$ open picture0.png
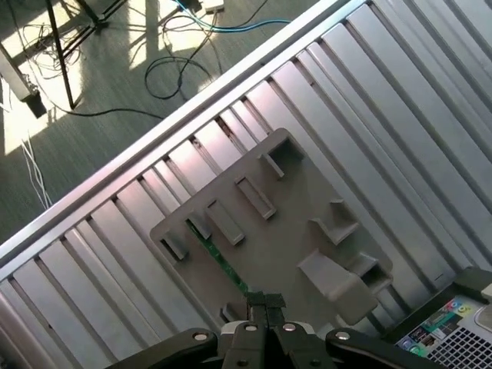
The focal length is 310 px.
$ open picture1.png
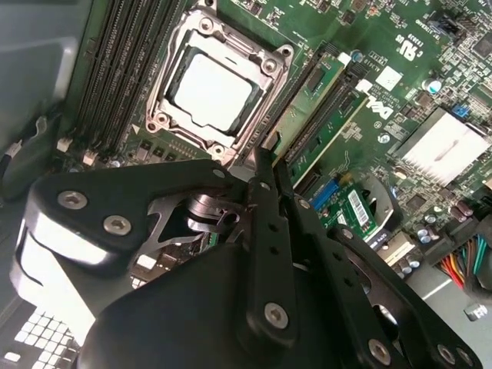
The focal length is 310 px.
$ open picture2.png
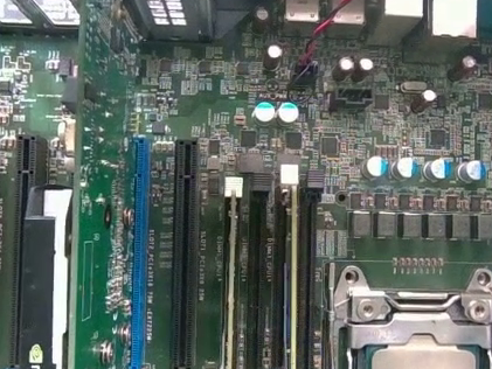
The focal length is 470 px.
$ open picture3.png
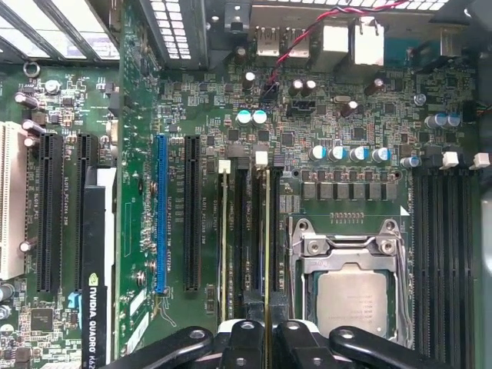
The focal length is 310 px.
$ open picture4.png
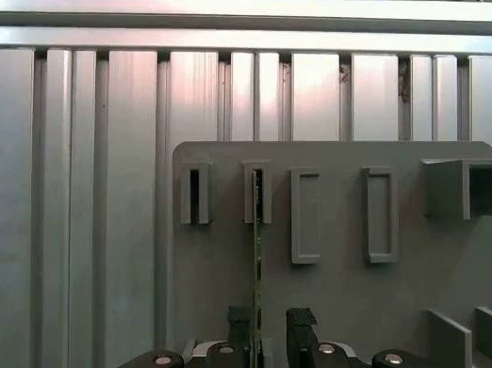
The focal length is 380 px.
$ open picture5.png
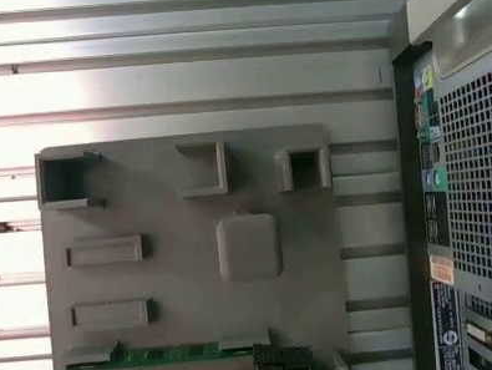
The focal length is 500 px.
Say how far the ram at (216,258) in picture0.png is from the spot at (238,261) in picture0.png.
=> Taking depth into account, the ram at (216,258) in picture0.png and the spot at (238,261) in picture0.png are 3.2 cm apart.
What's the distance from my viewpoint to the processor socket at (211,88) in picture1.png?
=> Looking through the camera, the processor socket at (211,88) in picture1.png is about 20.2 cm away.
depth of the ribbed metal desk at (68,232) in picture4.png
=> The distance between the lens and the ribbed metal desk at (68,232) in picture4.png is 23.8 cm.
